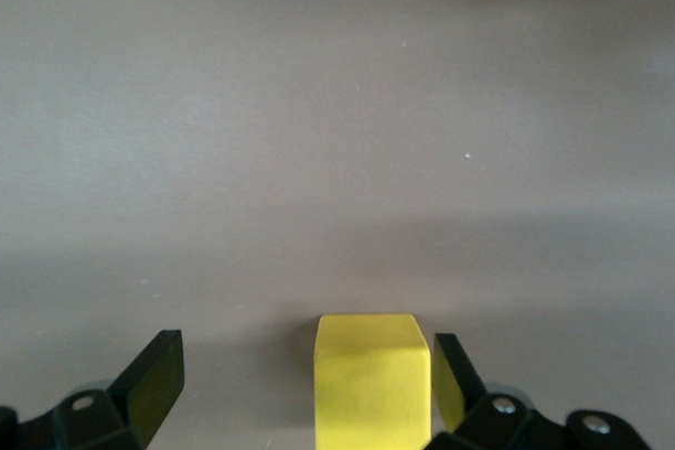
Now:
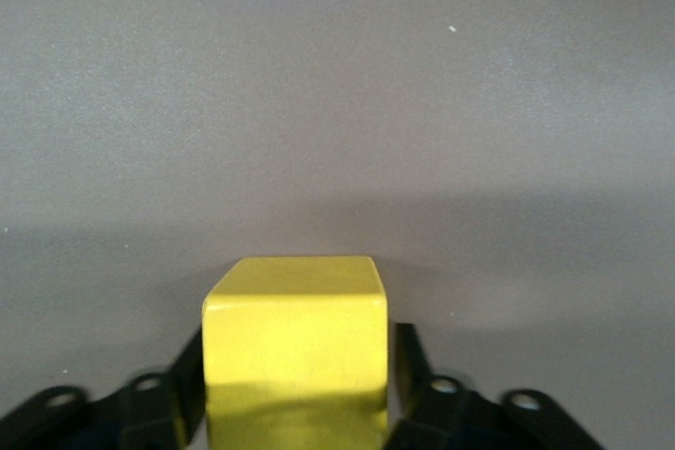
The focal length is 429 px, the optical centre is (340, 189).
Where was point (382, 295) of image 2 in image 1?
[426, 347]
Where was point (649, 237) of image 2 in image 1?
[611, 296]
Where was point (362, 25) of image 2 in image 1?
[405, 152]
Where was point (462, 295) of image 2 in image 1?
[477, 338]
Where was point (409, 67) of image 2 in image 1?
[438, 180]
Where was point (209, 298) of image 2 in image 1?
[317, 348]
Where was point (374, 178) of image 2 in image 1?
[414, 256]
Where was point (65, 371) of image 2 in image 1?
[196, 393]
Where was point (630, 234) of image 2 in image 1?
[597, 294]
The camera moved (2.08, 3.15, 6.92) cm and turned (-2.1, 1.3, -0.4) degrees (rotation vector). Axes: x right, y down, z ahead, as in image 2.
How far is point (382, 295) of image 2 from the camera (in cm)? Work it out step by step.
In image 1: (426, 347)
Lens distortion: small
With the camera's turn undone = (426, 347) rotated by (2.1, -1.3, 0.4) degrees = (414, 329)
Disparity in y = 329 − 295 = 34 px
Pixels from centre = 329 − 189 = 140 px
Depth = (focal length × move down − pixels from centre × move ahead) / disparity = (429 × 3.15 − 140 × 6.92) / 34 = (1351.35 − 968.8) / 34 = 382.55 / 34 = 11.3 cm
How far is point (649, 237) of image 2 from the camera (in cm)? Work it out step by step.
In image 1: (611, 296)
Lens distortion: small
With the camera's turn undone = (611, 296) rotated by (2.1, -1.3, 0.4) degrees = (595, 280)
Disparity in x = 595 − 649 = -54 px
Pixels from centre = 595 − 340 = 255 px
Depth = (focal length × move right − pixels from centre × move ahead) / disparity = (429 × 2.08 − 255 × 6.92) / (-54) = (892.32 − 1764.6) / (-54) = -872.28 / (-54) = 16.2 cm
